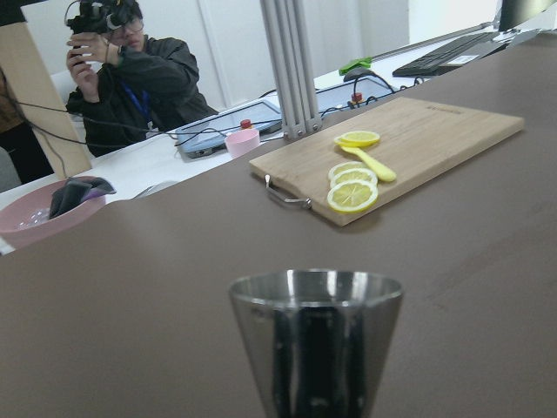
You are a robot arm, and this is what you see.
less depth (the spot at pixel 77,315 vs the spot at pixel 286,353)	The spot at pixel 286,353.
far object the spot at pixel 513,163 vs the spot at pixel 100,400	The spot at pixel 513,163.
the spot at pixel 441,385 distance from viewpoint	0.278 metres.
